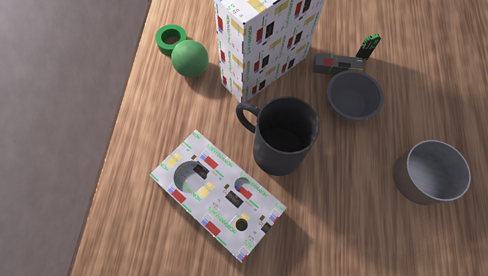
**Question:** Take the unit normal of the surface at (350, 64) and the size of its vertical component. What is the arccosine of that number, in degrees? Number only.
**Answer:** 0

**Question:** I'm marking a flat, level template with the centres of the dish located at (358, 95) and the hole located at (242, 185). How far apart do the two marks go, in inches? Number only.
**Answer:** 8

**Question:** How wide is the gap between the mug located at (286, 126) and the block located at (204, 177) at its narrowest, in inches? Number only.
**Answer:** 1

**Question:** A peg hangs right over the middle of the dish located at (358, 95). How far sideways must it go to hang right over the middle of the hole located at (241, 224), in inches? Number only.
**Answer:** 10

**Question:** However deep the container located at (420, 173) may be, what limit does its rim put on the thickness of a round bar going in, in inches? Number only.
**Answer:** 3

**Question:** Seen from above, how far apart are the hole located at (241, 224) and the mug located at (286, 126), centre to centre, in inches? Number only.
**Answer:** 5

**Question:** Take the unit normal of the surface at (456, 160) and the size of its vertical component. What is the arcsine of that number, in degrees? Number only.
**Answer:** 1

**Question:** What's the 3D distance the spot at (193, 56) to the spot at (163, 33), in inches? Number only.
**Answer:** 4

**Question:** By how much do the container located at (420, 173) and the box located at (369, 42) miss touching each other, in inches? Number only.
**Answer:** 6

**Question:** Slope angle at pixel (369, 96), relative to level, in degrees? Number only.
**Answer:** 60

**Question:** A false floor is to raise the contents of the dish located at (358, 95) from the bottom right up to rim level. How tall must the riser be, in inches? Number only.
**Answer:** 1

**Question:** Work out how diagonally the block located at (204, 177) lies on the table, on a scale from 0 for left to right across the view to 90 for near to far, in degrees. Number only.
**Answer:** 41

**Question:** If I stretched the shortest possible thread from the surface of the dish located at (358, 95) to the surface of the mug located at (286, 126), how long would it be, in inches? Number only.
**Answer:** 2

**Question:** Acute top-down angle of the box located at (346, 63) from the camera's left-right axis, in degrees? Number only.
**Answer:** 7

